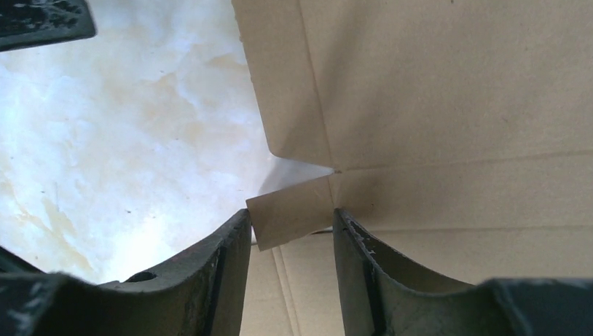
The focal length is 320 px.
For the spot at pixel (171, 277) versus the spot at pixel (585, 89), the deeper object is the spot at pixel (585, 89).
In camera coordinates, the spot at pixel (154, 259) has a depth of 19 centimeters.
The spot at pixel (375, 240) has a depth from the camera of 10 centimeters.
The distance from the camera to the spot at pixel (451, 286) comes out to 6 centimeters.
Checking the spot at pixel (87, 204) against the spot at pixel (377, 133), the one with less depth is the spot at pixel (377, 133).
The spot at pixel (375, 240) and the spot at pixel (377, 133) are 5 centimeters apart.
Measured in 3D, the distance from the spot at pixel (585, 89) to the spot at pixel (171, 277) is 16 centimeters.
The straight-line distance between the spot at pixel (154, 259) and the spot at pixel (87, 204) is 5 centimeters.
